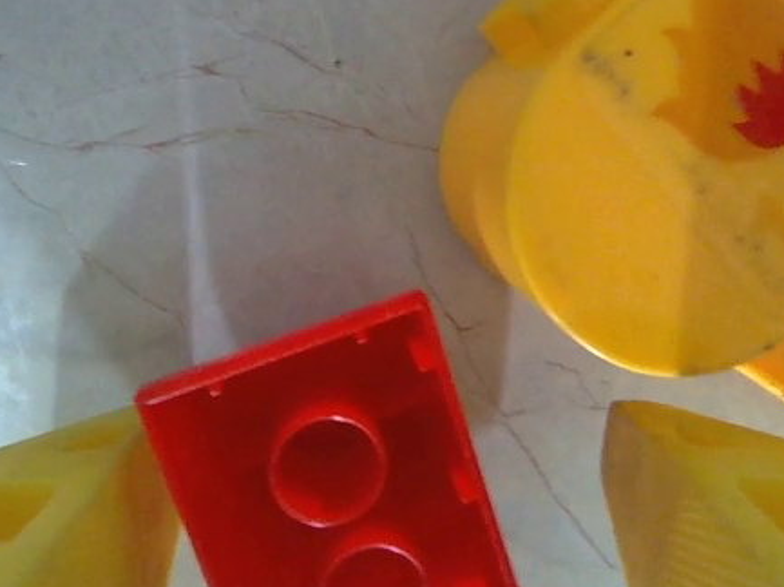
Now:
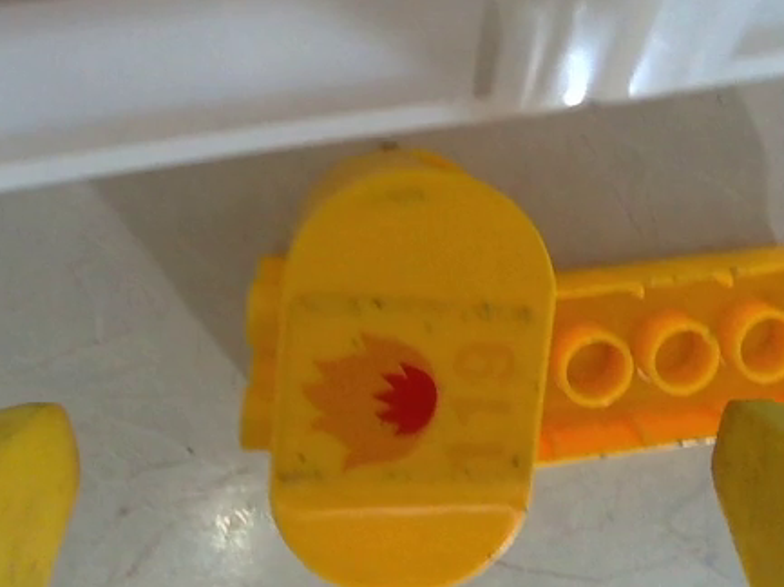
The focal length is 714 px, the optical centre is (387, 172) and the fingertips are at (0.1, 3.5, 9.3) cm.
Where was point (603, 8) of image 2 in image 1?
out of view
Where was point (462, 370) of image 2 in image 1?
out of view
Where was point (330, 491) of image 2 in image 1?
[615, 123]
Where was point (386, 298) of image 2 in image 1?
out of view
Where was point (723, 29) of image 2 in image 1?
out of view
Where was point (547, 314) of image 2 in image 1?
out of view
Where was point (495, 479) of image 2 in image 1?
[773, 282]
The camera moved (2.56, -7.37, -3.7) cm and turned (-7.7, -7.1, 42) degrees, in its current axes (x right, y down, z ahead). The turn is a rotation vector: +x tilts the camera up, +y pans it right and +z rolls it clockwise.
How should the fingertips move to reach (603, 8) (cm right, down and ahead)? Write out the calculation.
Same point in image 1: out of view, so can't triangulate
Depth ~ 8.1 cm
Right of the camera = (x - centre x) * depth / focal length = (603 - 387) * 8.1 / 714 = 2.5 cm
Down from the camera = (y - centre y) * depth / focal length = (8 - 172) * 8.1 / 714 = -1.9 cm
From the fingertips = (right, down, depth) - fingertips = (2.5, -1.9, 8.1) - (0.1, 3.5, 9.3) = (2.4, -5.4, -1.2) cm
Would closing now pinch that exact spot? no
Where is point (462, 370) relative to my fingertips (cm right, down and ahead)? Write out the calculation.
Same point in image 1: out of view, so can't triangulate
Depth ~ 9.9 cm
Right of the camera = (x - centre x) * depth / focal length = (462 - 387) * 9.9 / 714 = 1.0 cm
Down from the camera = (y - centre y) * depth / focal length = (370 - 172) * 9.9 / 714 = 2.7 cm
From the fingertips = (right, down, depth) - fingertips = (1.0, 2.7, 9.9) - (0.1, 3.5, 9.3) = (0.9, -0.8, 0.6) cm
Would closing now pinch that exact spot? maybe
